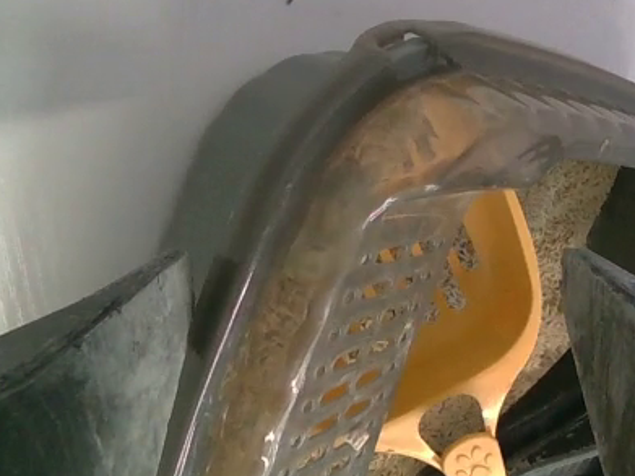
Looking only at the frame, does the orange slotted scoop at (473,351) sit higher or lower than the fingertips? lower
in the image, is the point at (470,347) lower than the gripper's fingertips yes
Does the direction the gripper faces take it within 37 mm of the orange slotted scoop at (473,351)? no
